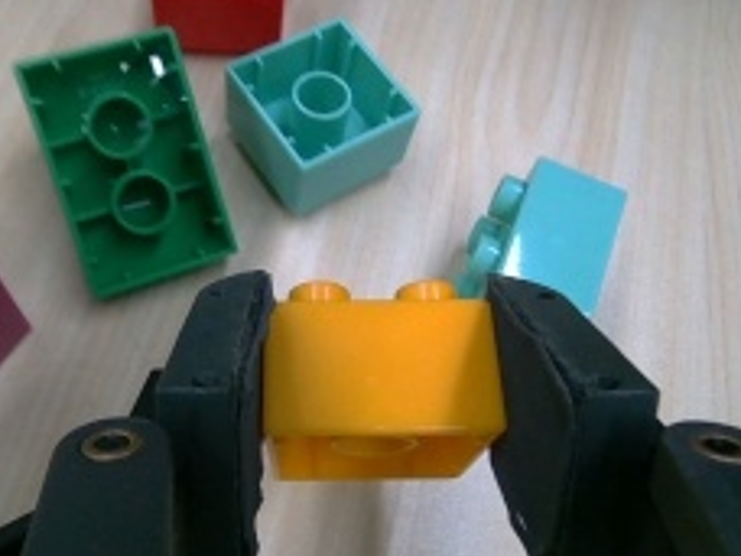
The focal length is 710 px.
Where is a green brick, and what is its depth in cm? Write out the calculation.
Location: (128, 160)
Edges: (93, 47), (161, 278)
Span in the image = √((161 - 93)² + (278 - 47)²) = 241 px
Physical span ≈ 4.8 cm
Distance = focal length · physical span / span in the image = 710 · 4.8 / 241 = 14.1 cm
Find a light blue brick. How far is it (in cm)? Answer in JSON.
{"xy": [557, 229], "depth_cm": 13.6}
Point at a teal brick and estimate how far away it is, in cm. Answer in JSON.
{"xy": [323, 108], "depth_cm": 16.4}
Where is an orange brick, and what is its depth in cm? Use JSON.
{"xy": [378, 378], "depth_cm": 9.4}
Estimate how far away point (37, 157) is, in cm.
16.7
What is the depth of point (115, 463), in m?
0.068
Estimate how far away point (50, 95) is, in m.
0.141
